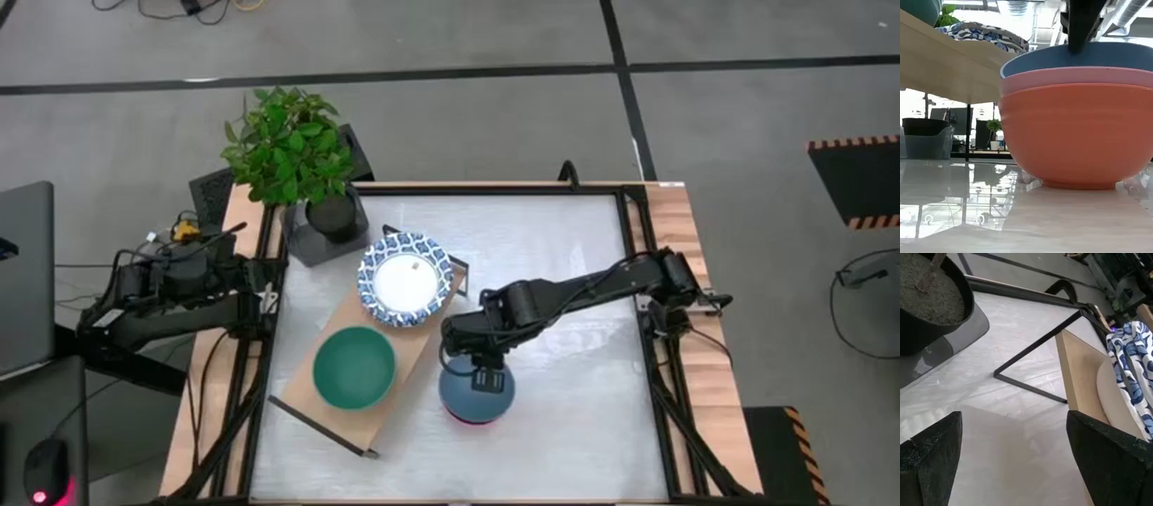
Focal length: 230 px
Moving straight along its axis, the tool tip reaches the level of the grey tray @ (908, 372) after 18.6 centimeters.
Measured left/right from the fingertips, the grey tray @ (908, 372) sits 12.2 centimeters left.
